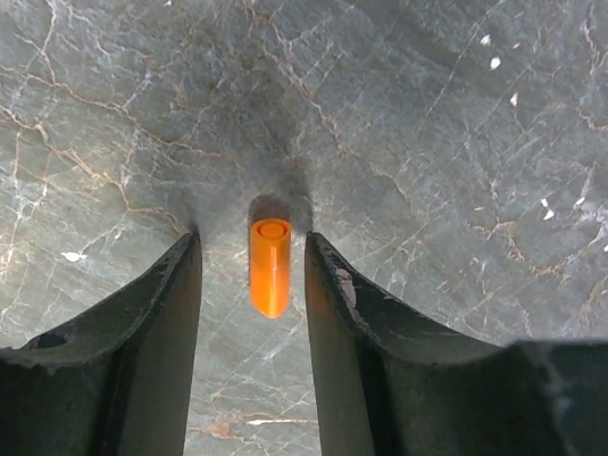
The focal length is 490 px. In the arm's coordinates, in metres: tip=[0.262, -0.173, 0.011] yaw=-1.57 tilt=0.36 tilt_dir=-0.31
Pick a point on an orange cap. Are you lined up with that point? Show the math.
Orange cap: pixel (269, 266)
Where the gripper would land: (251, 245)
Gap right in the image ≈ 0.004 m
Gap up in the image ≈ -0.003 m
Image right, in the arm's axes = (cos(yaw), sin(yaw)) = (cos(-1.57), sin(-1.57)) = (0.001, -1.000)
Image up, in the arm's axes = (-sin(yaw), cos(yaw)) = (1.000, 0.001)
Move = gap right × image right + gap up × image up = 0.004 × (0.001, -1.000) + (-0.003) × (1.000, 0.001) = (-0.003, -0.004) m
Goal = tip + move = (0.262, -0.173) + (-0.003, -0.004) = (0.259, -0.177) m
Distance to move = √((-0.003)² + (-0.004)²) = 0.005 m
Lined up (within 0.02 m)? 0.005 < 0.02, so yes
